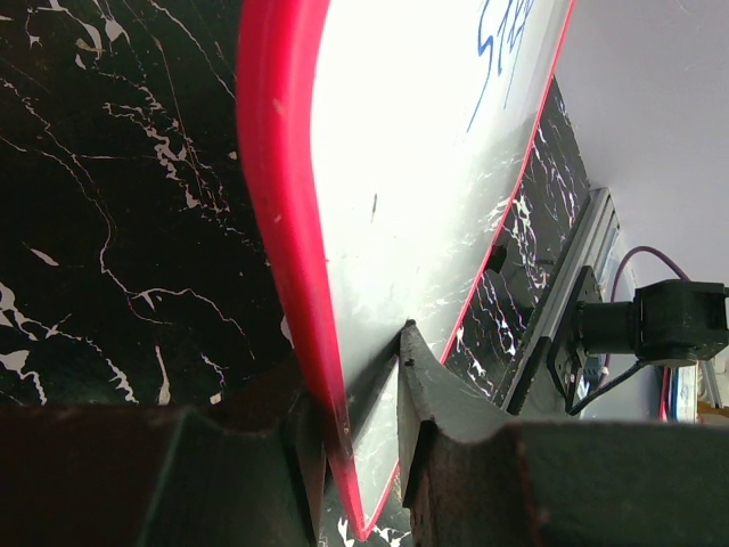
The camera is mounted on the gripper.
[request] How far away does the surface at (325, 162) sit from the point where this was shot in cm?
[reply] 6.6cm.
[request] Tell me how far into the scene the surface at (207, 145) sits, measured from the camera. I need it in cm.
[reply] 22.6cm.
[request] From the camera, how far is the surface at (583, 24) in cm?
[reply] 61.8cm.
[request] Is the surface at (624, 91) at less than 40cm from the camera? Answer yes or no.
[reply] No.
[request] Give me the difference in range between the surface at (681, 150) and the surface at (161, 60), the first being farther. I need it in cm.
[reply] 44.2cm.
